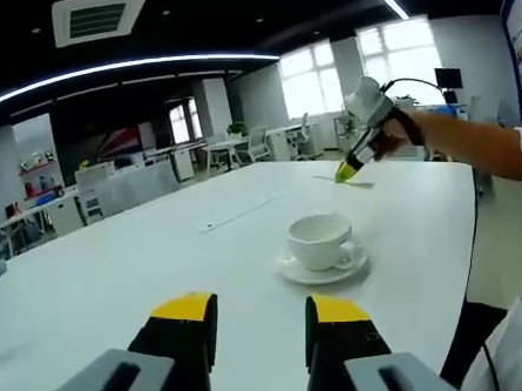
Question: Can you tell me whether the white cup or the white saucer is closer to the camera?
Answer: It's the white cup.

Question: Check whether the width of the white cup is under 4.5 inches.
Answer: yep

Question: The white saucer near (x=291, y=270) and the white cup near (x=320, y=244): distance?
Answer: About 3.3 inches, straight-line.

